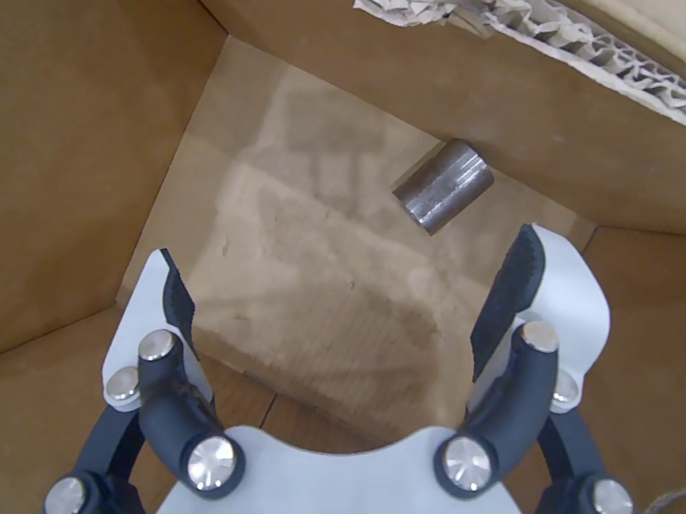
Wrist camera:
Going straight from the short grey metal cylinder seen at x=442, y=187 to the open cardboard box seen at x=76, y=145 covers 0.194 m.
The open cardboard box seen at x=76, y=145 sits 0.162 m from the camera.
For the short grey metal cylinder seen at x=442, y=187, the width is 0.056 m.
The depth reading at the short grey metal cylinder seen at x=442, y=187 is 0.204 m.
